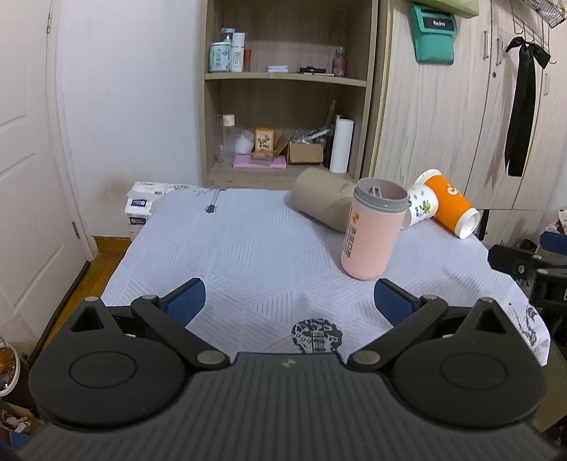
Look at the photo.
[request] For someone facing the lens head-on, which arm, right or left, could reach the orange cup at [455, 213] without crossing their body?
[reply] left
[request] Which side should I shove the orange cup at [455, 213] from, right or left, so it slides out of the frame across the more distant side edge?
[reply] right
